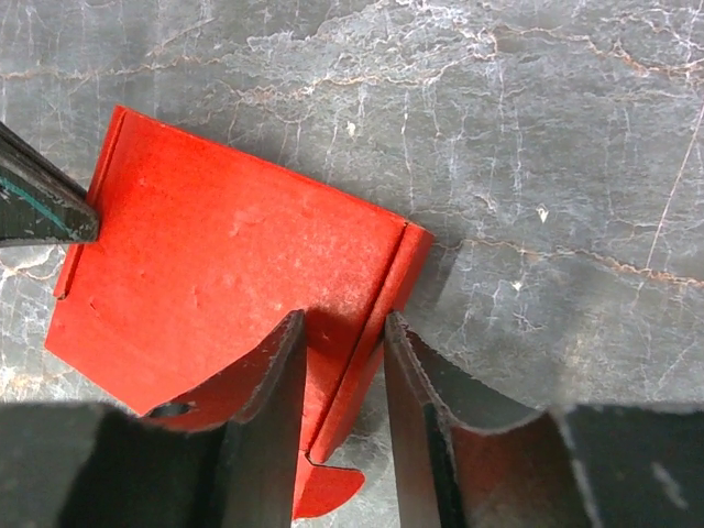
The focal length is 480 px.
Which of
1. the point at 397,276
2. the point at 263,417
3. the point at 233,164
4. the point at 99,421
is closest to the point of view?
the point at 99,421

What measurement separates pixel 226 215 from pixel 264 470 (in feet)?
0.35

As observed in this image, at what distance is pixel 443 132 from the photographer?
0.535ft

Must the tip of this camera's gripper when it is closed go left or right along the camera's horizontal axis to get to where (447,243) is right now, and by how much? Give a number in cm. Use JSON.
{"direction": "right", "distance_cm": 3.5}

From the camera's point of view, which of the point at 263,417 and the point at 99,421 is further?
the point at 263,417

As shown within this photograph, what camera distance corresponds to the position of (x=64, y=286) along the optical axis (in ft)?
0.61

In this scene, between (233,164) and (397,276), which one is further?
(233,164)

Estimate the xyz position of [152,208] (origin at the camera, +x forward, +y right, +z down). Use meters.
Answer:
(0.174, -0.073, -0.020)

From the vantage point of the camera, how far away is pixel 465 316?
159mm

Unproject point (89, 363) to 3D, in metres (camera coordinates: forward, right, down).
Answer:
(0.183, -0.102, 0.039)

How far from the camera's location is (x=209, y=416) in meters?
0.07

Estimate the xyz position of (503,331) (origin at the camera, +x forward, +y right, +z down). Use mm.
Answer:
(155, 49, 22)

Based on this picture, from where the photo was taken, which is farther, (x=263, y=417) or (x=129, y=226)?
(x=129, y=226)

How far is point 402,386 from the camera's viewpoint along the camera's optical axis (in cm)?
9.4

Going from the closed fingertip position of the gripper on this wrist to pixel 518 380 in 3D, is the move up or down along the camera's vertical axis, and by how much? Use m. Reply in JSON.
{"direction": "down", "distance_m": 0.020}

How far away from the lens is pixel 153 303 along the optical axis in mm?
173

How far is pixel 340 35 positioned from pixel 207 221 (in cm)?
8.5

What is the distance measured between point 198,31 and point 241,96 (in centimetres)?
3.7

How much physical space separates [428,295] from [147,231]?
0.343ft

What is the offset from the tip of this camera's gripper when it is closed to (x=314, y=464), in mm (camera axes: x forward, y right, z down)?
(0, -9, 46)

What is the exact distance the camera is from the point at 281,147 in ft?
0.60

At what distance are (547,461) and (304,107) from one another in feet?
0.55

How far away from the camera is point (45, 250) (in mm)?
225

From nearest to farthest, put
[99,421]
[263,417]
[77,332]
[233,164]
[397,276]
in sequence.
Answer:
[99,421] → [263,417] → [397,276] → [233,164] → [77,332]

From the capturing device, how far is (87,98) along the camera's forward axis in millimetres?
218

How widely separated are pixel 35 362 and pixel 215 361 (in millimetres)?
122

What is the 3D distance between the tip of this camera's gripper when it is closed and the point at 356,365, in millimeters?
15
